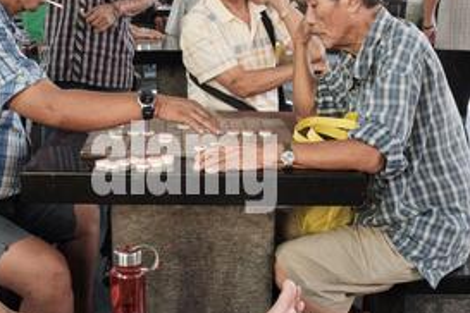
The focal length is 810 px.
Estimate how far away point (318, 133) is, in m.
2.336
